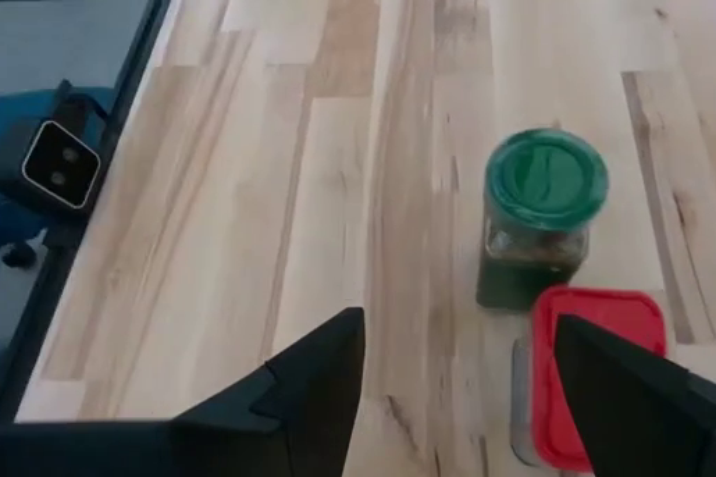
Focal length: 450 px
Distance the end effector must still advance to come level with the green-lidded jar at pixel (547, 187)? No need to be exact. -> 7 centimetres.
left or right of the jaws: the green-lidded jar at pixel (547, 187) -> Right.
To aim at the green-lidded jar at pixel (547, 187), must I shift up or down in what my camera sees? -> Up.
